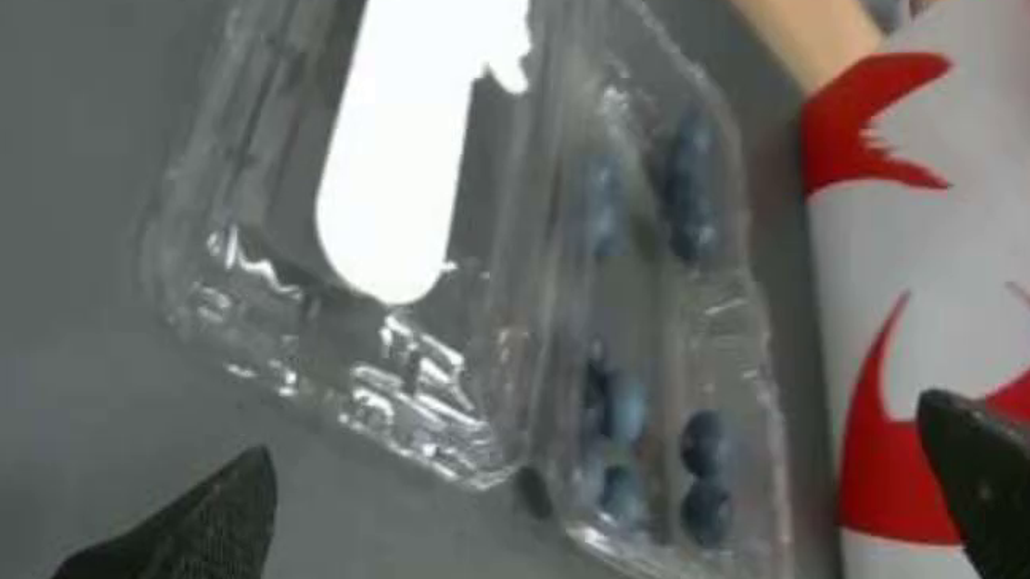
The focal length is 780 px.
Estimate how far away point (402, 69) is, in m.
0.22
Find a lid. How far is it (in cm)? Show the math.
Location: (402, 148)
Endpoints: (210, 57), (549, 176)
Apparent size = sqrt((549 - 210)**2 + (176 - 57)**2) = 359 px
Actual size ~ 10.3 cm
Depth = focal length * actual size / apparent size = 780 * 10.3 / 359 = 22.4 cm
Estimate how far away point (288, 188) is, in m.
0.20
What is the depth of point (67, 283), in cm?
16.2
